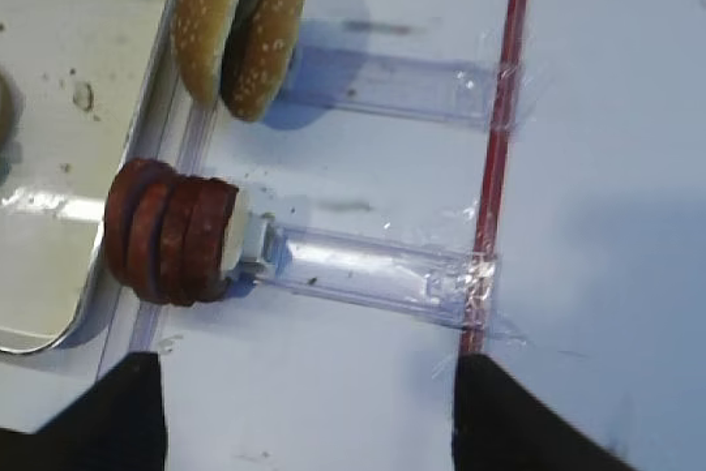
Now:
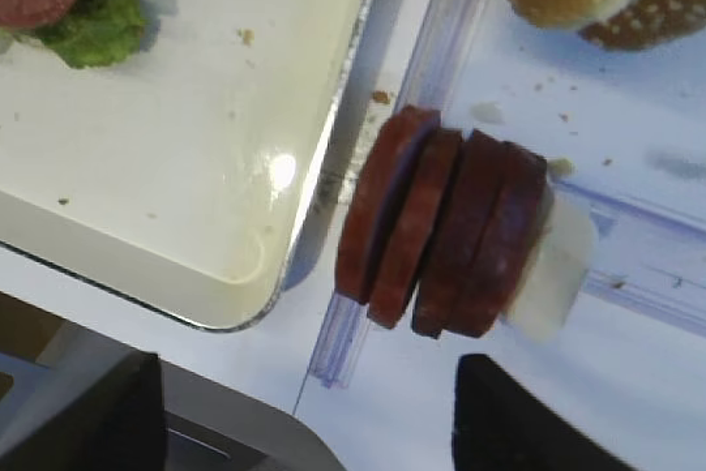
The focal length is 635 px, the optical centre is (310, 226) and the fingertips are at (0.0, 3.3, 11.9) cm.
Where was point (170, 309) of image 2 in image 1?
out of view
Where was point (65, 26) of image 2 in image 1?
out of view
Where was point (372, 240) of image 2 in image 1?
[124, 222]
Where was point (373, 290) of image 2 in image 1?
[128, 253]
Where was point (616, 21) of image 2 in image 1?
[239, 92]
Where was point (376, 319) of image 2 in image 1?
[134, 279]
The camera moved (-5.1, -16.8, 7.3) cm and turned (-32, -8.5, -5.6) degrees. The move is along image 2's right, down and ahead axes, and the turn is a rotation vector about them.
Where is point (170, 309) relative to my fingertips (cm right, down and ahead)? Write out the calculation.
Same point in image 1: out of view, so can't triangulate
Estimated depth ≈ 24.6 cm
Right of the camera = (x - centre x) · depth / focal length = (170 - 310) · 24.6 / 635 = -5.4 cm
Down from the camera = (y - centre y) · depth / focal length = (309 - 226) · 24.6 / 635 = 3.2 cm
Offset = (right, down, depth) - fingertips = (-5.4, 3.2, 24.6) - (0.0, 3.3, 11.9) = (-5.4, -0.1, 12.7) cm
Would closing now pinch that exact spot? no
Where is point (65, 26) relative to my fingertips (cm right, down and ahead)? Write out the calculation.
Same point in image 1: out of view, so can't triangulate
Estimated depth ≈ 22.5 cm
Right of the camera = (x - centre x) · depth / focal length = (65 - 310) · 22.5 / 635 = -8.7 cm
Down from the camera = (y - centre y) · depth / focal length = (26 - 226) · 22.5 / 635 = -7.1 cm
Offset = (right, down, depth) - fingertips = (-8.7, -7.1, 22.5) - (0.0, 3.3, 11.9) = (-8.7, -10.4, 10.6) cm
Would closing now pinch that exact spot? no
